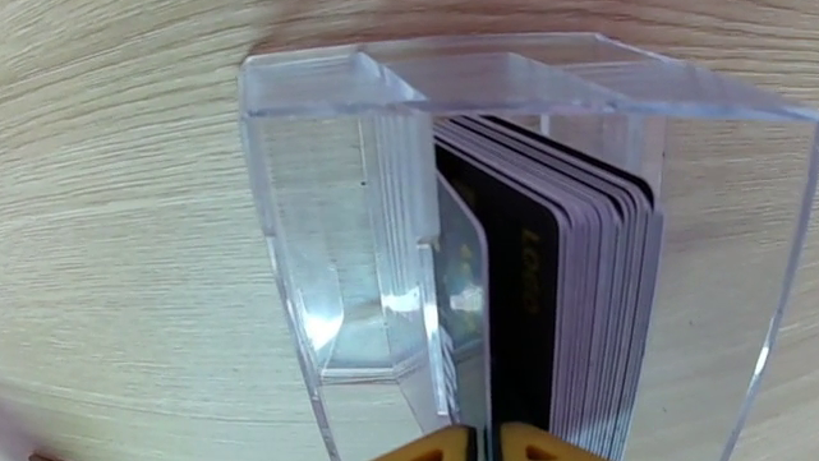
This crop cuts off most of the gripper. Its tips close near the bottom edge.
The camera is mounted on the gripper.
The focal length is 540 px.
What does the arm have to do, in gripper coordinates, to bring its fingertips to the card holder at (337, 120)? Left: 0.038 metres, up: 0.035 metres, forward: 0.070 metres.
